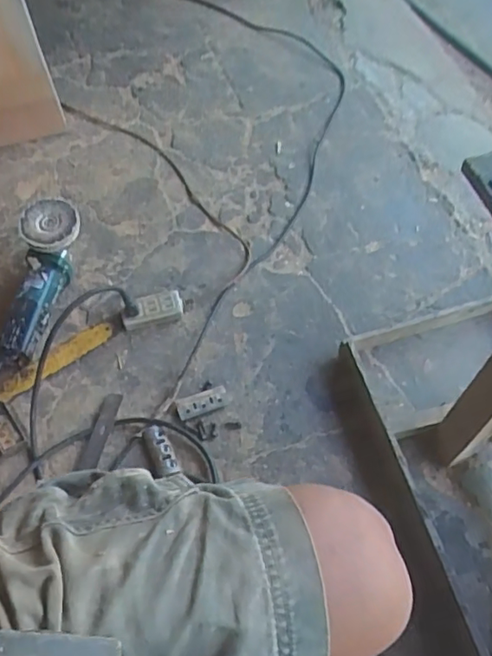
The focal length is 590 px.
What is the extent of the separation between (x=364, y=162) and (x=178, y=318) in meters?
0.501

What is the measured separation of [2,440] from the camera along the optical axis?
0.866 meters

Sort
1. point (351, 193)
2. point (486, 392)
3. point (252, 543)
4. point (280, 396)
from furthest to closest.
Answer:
point (351, 193) → point (280, 396) → point (486, 392) → point (252, 543)

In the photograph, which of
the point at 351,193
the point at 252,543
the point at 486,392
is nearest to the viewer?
the point at 252,543

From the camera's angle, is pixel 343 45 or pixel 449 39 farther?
pixel 449 39

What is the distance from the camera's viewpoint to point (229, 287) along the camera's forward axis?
1024 mm

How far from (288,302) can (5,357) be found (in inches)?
18.43

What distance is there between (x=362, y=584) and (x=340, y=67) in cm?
126.0

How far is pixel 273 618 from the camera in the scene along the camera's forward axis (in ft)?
1.037

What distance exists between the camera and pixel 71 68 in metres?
1.361

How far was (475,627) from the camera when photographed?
740 millimetres

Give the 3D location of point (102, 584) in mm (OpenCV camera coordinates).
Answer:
(-79, 141, 313)

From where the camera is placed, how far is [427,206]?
1.120 metres

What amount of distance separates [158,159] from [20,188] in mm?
274

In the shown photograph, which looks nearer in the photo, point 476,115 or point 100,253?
point 100,253

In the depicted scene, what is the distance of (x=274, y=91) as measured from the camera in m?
1.372

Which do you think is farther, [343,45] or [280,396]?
[343,45]

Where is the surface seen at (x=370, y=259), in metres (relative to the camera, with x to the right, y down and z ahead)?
(0.219, -0.119, 1.065)

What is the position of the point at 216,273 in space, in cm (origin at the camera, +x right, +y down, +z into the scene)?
(-5.1, -9.3, 104.3)

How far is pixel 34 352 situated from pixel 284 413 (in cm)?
40.9

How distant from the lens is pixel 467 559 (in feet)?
2.579

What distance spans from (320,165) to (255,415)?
0.545m

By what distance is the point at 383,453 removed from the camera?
831 millimetres
